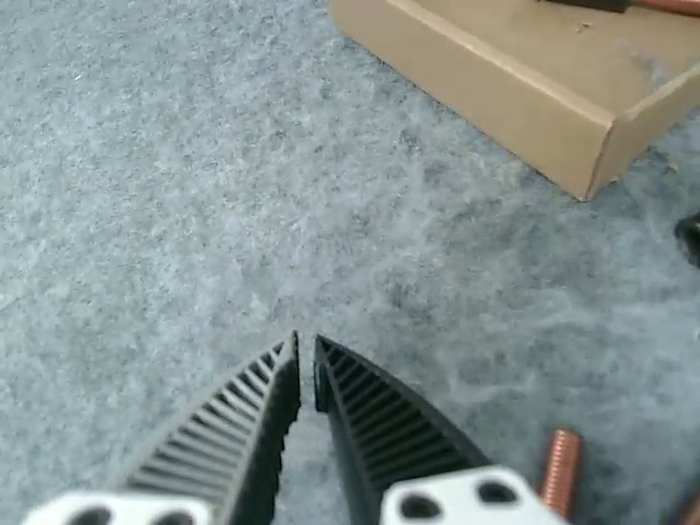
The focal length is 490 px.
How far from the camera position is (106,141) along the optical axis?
0.219 m

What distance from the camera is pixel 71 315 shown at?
0.188 m

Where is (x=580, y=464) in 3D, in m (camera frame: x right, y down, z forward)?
(0.062, 0.054, 0.134)

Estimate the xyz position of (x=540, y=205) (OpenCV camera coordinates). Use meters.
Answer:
(0.063, -0.019, 0.163)

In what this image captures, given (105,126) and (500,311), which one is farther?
(105,126)

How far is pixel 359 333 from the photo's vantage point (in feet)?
0.526

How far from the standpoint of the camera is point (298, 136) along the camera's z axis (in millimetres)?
196

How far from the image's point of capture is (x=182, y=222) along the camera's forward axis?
19.3cm

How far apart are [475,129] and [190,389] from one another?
0.134 metres

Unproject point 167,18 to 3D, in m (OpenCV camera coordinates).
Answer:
(-0.089, -0.120, 0.241)

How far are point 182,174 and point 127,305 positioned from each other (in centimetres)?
5.7

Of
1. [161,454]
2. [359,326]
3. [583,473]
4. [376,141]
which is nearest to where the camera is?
[161,454]

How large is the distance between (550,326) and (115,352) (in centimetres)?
14.8

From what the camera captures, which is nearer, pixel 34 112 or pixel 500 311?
pixel 500 311

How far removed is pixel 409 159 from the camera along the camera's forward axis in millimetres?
181

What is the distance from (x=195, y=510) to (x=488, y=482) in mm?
43

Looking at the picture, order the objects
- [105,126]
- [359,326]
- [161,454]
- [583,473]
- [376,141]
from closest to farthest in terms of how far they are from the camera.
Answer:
[161,454]
[583,473]
[359,326]
[376,141]
[105,126]

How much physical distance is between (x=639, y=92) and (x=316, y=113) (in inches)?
4.51

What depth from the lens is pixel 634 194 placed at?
0.156m

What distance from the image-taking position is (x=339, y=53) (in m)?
0.208

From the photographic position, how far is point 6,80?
25.2 cm

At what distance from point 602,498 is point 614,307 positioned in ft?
0.173

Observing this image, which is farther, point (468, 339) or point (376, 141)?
point (376, 141)
